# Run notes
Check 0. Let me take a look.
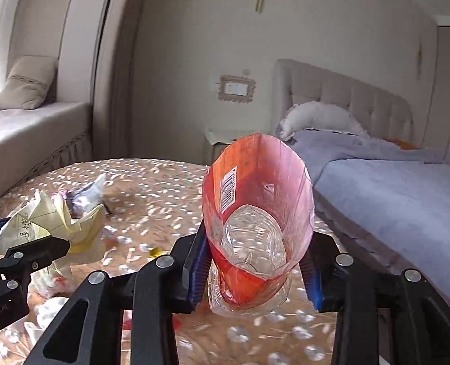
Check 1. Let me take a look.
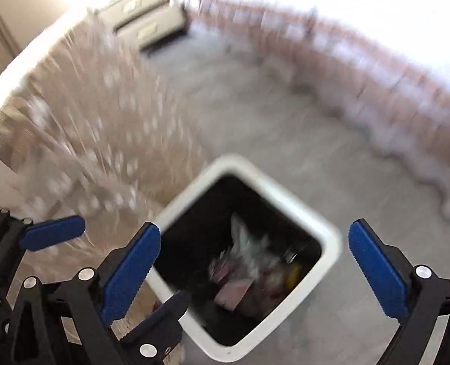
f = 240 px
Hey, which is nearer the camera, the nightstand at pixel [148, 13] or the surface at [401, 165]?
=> the surface at [401, 165]
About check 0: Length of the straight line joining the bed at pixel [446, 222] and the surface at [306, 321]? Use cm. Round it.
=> about 73 centimetres
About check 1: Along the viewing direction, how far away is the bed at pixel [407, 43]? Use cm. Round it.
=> about 26 centimetres
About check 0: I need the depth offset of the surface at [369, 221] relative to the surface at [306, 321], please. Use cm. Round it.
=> about 58 centimetres
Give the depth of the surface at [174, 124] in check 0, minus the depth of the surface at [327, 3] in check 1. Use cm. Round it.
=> 128 centimetres
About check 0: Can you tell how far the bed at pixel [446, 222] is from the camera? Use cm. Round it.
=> about 54 centimetres
